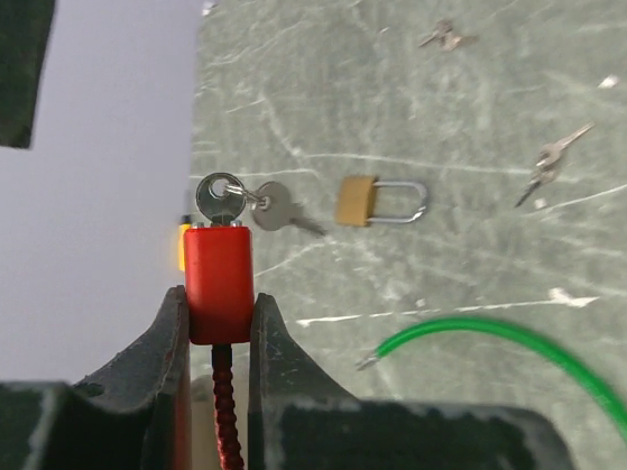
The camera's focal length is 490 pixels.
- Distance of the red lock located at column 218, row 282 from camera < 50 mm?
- No
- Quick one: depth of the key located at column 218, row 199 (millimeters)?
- 136 mm
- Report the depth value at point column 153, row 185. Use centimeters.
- 80.9 cm
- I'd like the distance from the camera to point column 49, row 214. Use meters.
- 0.673 m
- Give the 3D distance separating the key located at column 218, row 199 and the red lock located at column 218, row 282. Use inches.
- 1.1 in
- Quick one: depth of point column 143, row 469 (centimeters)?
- 5.0 cm
